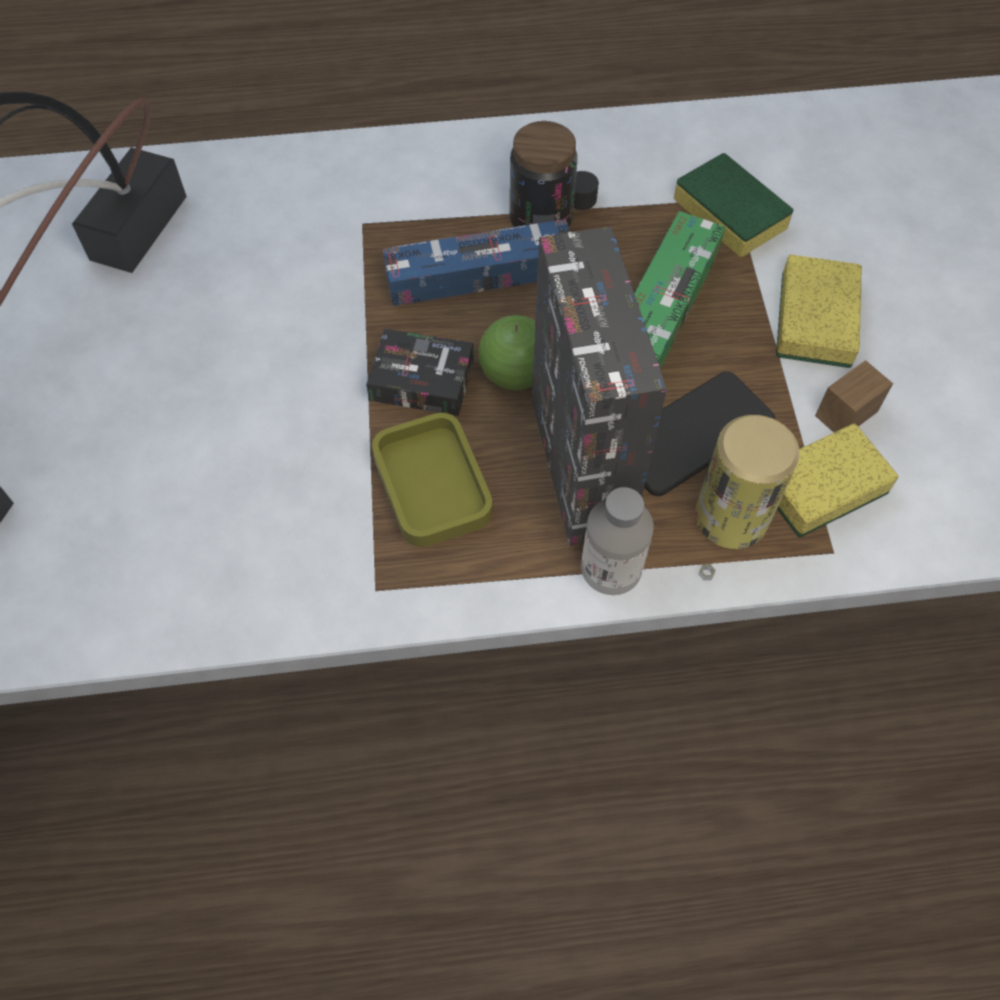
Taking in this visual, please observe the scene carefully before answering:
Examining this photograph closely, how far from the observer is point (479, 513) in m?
0.939

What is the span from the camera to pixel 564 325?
0.790 m

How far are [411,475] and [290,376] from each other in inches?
6.69

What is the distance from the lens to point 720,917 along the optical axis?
152.7cm

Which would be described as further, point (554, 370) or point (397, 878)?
point (397, 878)

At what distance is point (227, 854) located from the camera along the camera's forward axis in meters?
1.570

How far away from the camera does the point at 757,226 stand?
3.610 ft

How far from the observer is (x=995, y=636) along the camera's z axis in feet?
5.727

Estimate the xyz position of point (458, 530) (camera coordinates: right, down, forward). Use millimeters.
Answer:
(-37, 27, 941)

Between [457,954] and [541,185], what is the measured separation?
106.3 centimetres

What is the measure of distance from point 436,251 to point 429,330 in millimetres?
81

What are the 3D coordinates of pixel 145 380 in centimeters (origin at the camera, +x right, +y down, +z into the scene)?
(-34.8, -11.7, 103.7)

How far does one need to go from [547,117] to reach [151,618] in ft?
2.373

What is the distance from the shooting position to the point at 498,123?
1.221m

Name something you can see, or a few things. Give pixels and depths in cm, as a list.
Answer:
- sponge (835, 480): 94.4 cm
- jar (542, 174): 105.1 cm

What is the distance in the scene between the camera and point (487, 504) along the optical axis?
3.095ft

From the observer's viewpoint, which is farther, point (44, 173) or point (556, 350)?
point (44, 173)

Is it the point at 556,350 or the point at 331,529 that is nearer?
the point at 556,350
